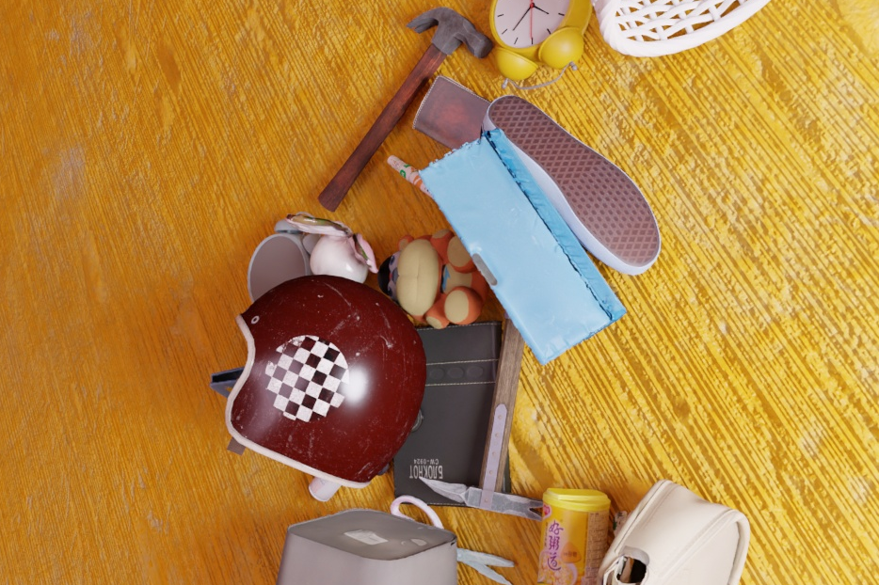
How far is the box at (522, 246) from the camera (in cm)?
87.2
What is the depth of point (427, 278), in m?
0.943
